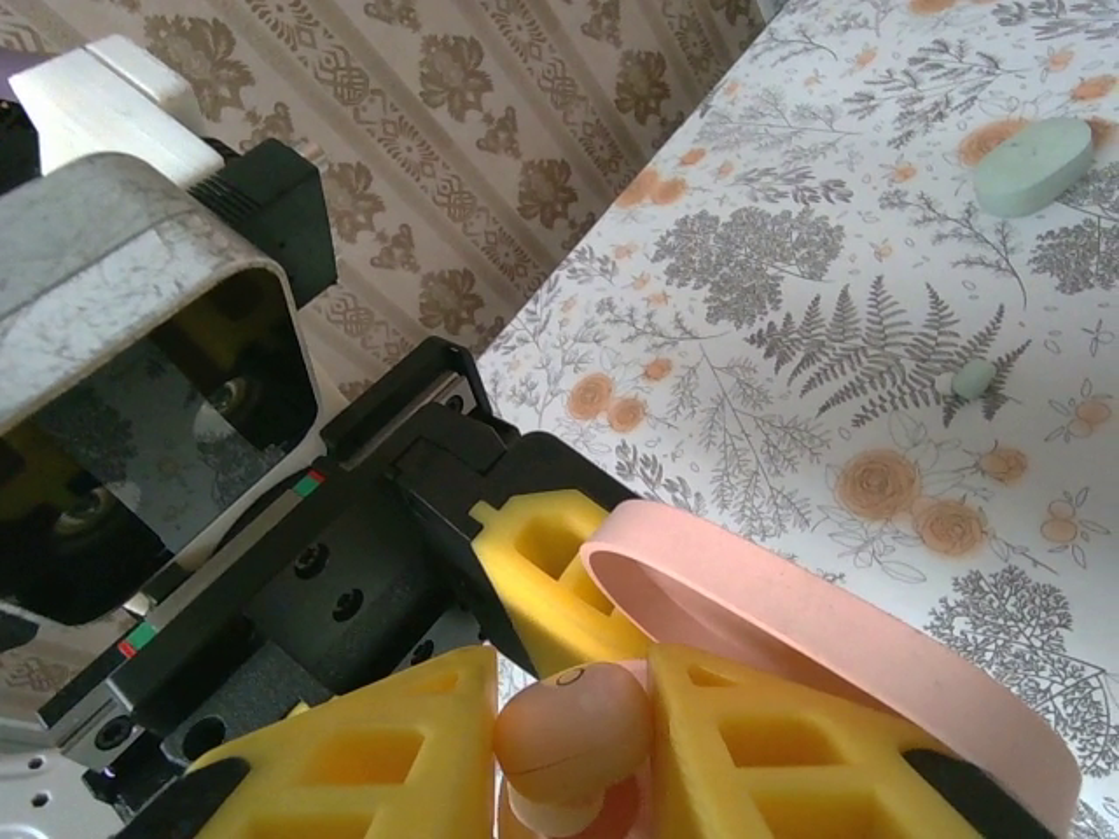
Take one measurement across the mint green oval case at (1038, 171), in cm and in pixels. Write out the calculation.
True size ≈ 4.4 cm
Edges: (1013, 135), (1057, 199)
Size in pixels = √((1057 − 1013)² + (199 − 135)²) = 78 px
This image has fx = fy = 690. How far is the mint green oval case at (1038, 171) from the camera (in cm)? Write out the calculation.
Distance from the camera = focal length × true size / size in pixels = 690 × 4.4 / 78 = 38.9 cm
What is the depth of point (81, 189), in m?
0.069
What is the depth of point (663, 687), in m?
0.077
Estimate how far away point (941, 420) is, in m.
0.352
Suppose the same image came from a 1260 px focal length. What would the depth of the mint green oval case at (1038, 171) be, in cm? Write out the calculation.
Distance from the camera = focal length × true size / size in pixels = 1260 × 4.4 / 78 = 71.1 cm
